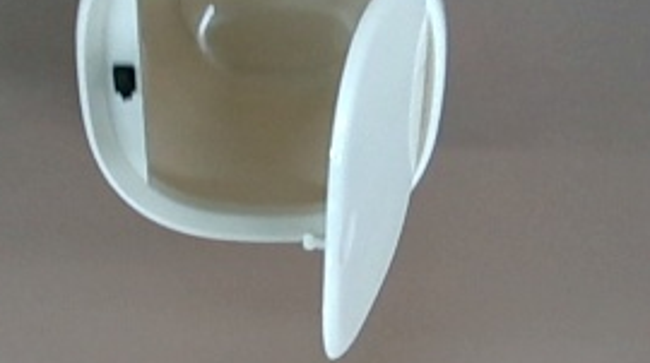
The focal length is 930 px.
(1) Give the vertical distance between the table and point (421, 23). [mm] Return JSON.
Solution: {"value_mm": 136}
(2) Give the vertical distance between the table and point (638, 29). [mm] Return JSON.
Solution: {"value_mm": 0}
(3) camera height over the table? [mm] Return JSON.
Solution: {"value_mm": 444}
